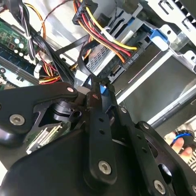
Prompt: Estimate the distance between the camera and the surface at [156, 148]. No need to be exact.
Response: About 4 inches.

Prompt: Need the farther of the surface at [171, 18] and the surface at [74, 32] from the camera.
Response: That would be the surface at [74, 32].

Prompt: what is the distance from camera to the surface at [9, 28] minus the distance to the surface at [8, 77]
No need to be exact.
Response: -2 inches.

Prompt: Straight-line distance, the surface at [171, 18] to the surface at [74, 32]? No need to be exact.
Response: roughly 8 inches

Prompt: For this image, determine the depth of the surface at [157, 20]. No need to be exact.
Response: Depth: 5 inches.

